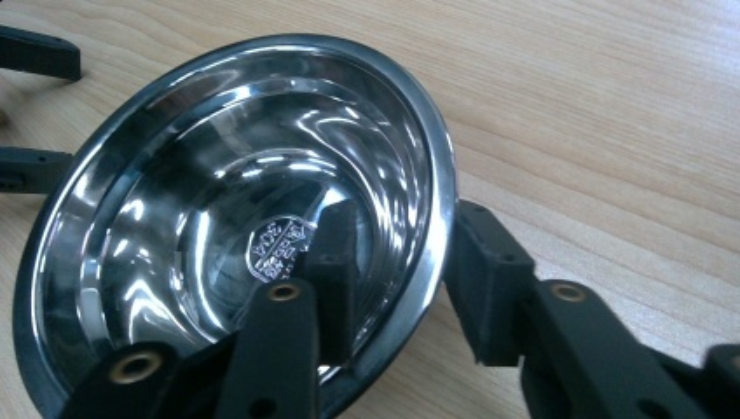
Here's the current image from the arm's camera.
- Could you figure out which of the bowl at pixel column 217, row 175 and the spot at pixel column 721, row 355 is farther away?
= bowl at pixel column 217, row 175
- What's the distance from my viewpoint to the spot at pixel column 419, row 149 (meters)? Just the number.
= 0.095
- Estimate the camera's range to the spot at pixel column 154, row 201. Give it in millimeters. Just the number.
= 144
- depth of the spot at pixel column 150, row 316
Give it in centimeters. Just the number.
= 12.1
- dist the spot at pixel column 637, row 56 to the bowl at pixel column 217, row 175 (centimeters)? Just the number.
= 18.2
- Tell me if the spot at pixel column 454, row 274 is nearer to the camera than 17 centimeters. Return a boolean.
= true
